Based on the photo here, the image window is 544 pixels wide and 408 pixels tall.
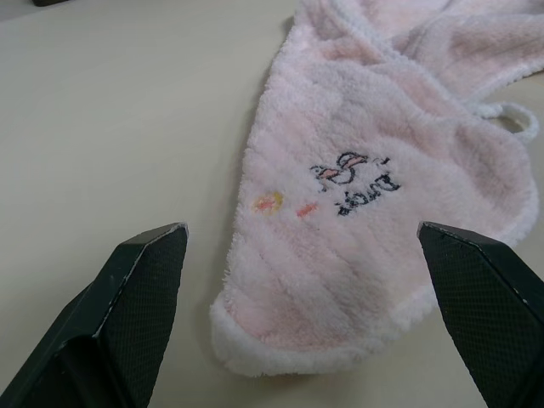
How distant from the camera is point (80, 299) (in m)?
0.06

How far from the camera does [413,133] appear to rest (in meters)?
0.17

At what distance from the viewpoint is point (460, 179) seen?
15.8 cm

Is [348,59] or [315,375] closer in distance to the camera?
[315,375]

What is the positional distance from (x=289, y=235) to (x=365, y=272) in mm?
32

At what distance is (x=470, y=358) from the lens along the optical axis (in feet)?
0.25

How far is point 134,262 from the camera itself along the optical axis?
0.225 feet

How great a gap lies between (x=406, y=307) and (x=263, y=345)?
2.01 inches

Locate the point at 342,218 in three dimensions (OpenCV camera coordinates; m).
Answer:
(0.028, 0.005, 0.137)

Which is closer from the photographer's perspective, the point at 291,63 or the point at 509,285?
the point at 509,285

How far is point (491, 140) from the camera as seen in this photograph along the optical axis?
6.44 inches

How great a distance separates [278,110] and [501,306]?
6.02 inches

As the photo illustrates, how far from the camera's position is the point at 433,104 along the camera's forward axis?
0.618 ft

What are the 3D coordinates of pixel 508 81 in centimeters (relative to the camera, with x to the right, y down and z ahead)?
(15.7, -8.3, 22.0)

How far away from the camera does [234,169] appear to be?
0.580 ft

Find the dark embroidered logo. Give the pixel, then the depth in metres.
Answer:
[350,178], 0.151 metres

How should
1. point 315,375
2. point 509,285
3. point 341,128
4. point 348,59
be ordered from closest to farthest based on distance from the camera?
point 509,285 < point 315,375 < point 341,128 < point 348,59

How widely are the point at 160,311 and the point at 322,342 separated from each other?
5.7 cm
